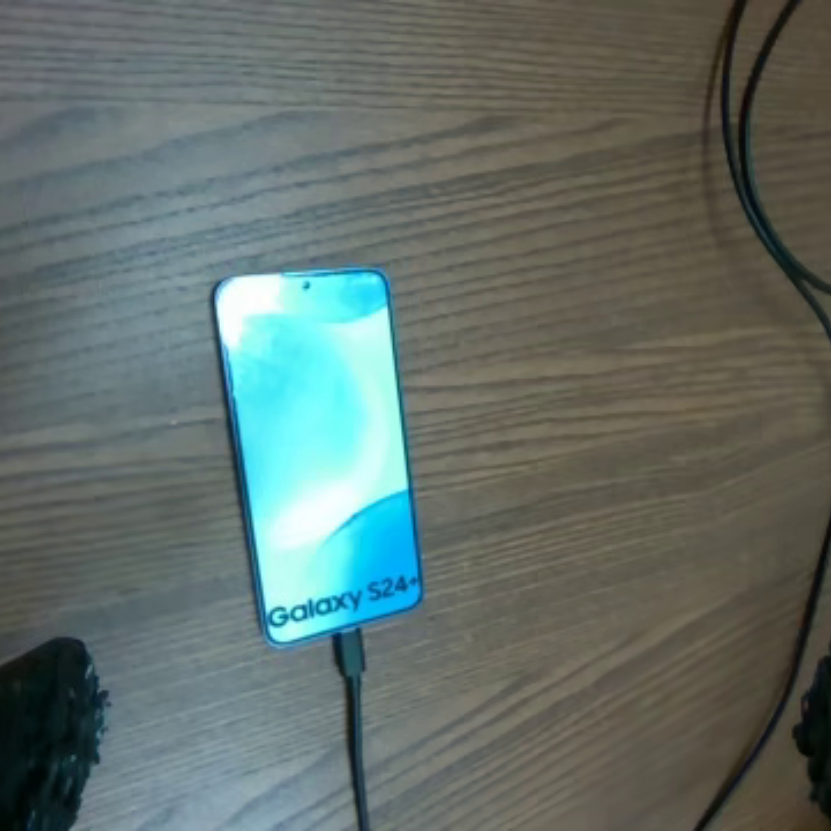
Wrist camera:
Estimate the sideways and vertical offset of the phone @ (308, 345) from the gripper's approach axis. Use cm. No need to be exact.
7 cm to the left, 4 cm down
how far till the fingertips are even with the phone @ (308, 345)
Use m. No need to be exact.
0.23 m
